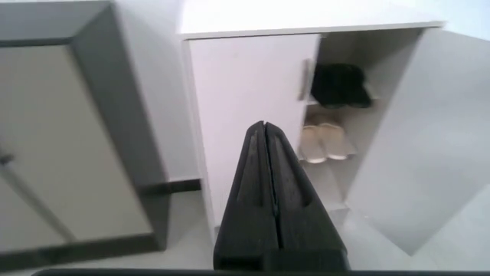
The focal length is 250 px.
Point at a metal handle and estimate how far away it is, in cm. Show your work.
Location: (307, 62)
Edge pixels: (303, 100), (308, 59)
Apparent span = sqrt((308 - 303)^2 + (100 - 59)^2) = 41 px
True span ≈ 8.5 cm
Depth = focal length * true span / apparent span = 250 * 8.5 / 41 = 51.8 cm
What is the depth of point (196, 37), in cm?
41.4
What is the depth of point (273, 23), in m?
0.439
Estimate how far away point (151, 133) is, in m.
0.840
